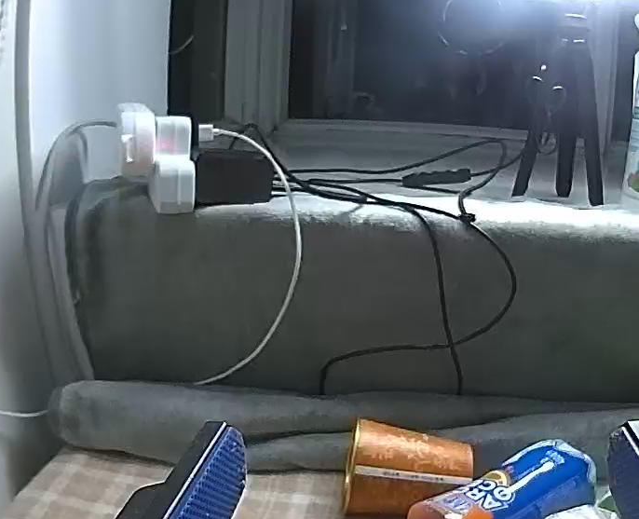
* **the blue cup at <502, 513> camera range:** 300 millimetres
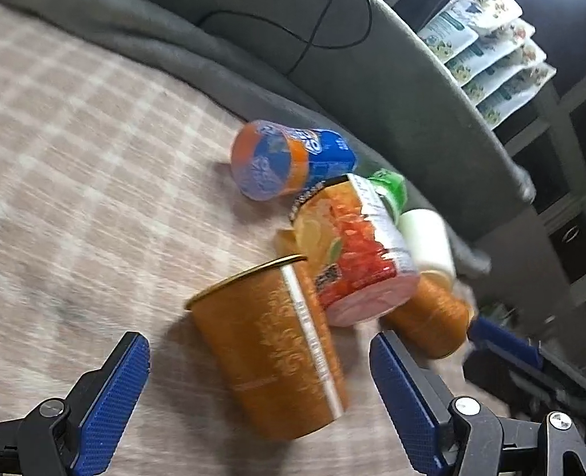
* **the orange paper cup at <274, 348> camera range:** 154 millimetres
